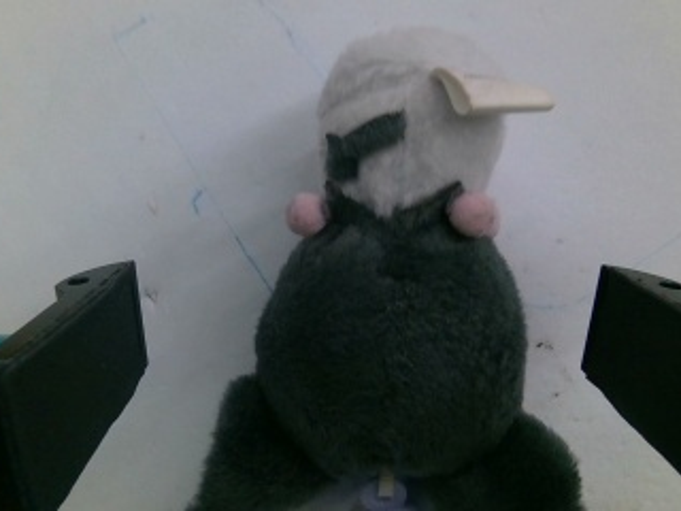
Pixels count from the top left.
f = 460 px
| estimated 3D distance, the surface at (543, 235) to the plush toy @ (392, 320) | 3 inches |
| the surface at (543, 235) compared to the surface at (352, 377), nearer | The surface at (352, 377) |
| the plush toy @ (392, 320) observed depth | 4 inches |
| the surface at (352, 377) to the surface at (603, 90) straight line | 5 inches |
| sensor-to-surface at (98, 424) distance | 3 inches |
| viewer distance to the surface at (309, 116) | 6 inches |
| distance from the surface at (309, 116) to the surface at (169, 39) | 2 inches |
